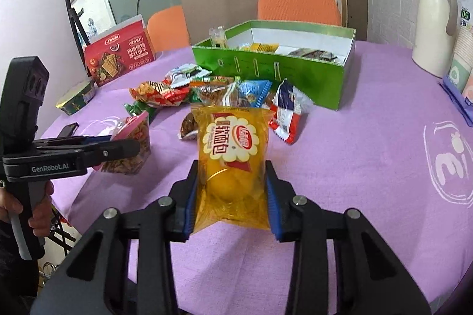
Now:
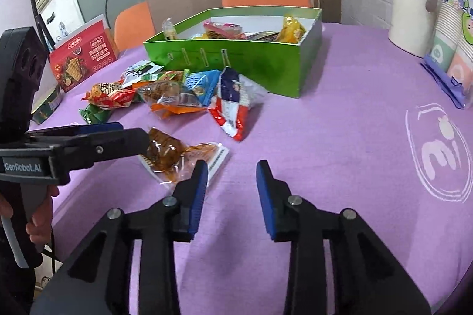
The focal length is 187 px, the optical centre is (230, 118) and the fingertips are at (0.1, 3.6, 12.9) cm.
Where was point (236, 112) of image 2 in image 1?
[290, 118]
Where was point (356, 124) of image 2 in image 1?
[384, 135]
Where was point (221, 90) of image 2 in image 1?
[278, 99]
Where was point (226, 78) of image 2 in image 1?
[284, 89]
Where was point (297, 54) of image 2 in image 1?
[340, 73]
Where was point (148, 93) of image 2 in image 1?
[206, 94]
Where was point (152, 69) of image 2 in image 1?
[201, 73]
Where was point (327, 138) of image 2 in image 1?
[360, 145]
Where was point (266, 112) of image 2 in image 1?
[311, 120]
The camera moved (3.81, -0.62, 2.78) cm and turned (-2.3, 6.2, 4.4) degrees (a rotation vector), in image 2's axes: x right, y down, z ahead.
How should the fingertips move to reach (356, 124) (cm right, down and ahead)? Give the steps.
In image 1: (384, 135)
Lens distortion: too large to triangulate
Estimated depth ≈ 16.5 cm
Right of the camera ≈ 13.3 cm
Down from the camera ≈ 0.7 cm
From the fingertips = (right, down, depth) - fingertips = (13.3, 0.7, 16.5) - (0.1, 3.6, 12.9) = (13.2, -2.9, 3.6) cm
Between the fingers? no
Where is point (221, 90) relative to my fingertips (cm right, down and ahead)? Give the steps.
In image 1: (278, 99)
Lens distortion: small
Corrected for the turn = (278, 99) rotated by (2.3, -6.2, -4.4) degrees = (255, 89)
Shift in x = 255 - 221 = 34 px
Pixels from centre = 255 - 230 = 25 px
Depth = (focal length · move right - pixels from centre · move ahead) / shift = (187 · 3.81 - 25 · 2.78) / 34 = (712.47 - 69.5) / 34 = 642.97 / 34 = 18.9 cm
Right of the camera = (x - centre x) · depth / focal length = (221 - 230) · 18.9 / 187 = -0.9 cm
Down from the camera = (y - centre y) · depth / focal length = (90 - 118) · 18.9 / 187 = -2.8 cm
From the fingertips = (right, down, depth) - fingertips = (-0.9, -2.8, 18.9) - (0.1, 3.6, 12.9) = (-1.0, -6.4, 6.0) cm
Between the fingers? no
